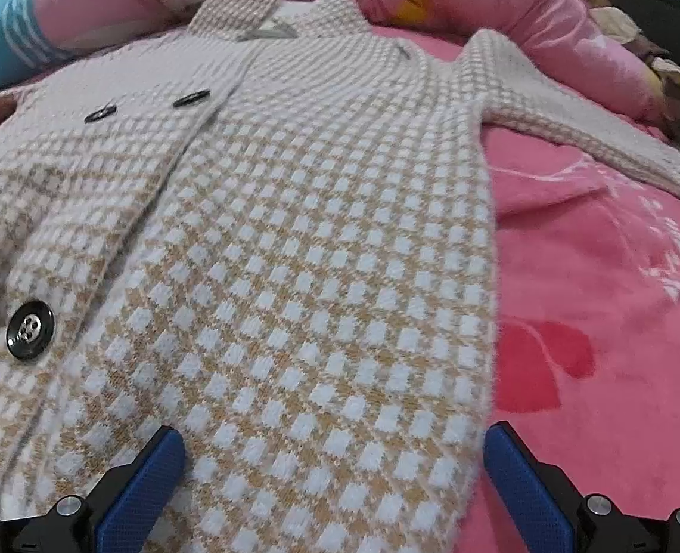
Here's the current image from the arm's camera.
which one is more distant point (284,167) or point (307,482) point (284,167)
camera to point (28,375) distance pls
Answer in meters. 0.095
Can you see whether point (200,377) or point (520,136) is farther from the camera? point (520,136)
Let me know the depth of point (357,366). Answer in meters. 0.117
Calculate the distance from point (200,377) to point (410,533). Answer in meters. 0.081
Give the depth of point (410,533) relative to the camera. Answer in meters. 0.083
